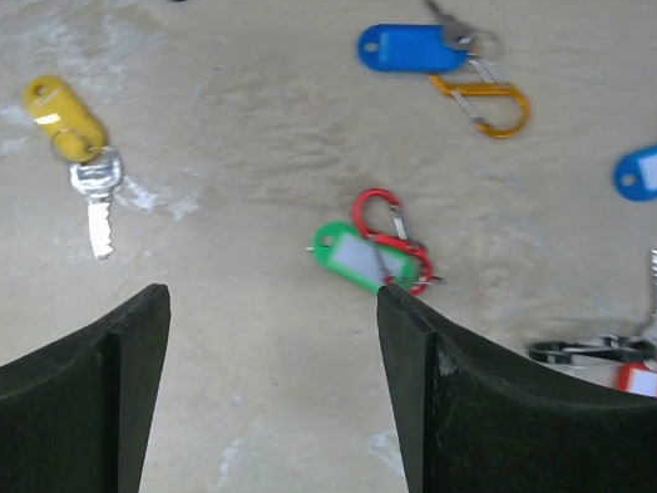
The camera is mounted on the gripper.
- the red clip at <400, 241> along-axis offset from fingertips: 0.056 metres
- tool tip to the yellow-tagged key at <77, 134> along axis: 0.103 metres
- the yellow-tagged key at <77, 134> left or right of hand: left
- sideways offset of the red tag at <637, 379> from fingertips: right 0.162 metres
